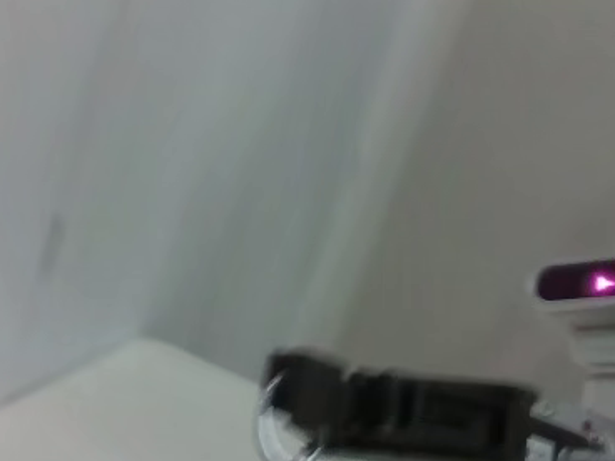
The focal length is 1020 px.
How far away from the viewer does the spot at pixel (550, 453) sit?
about 0.36 m

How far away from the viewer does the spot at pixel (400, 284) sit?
about 1.58 m

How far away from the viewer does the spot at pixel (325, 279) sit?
about 1.42 m

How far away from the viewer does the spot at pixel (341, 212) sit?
about 1.34 m

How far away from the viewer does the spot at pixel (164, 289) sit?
about 0.89 m

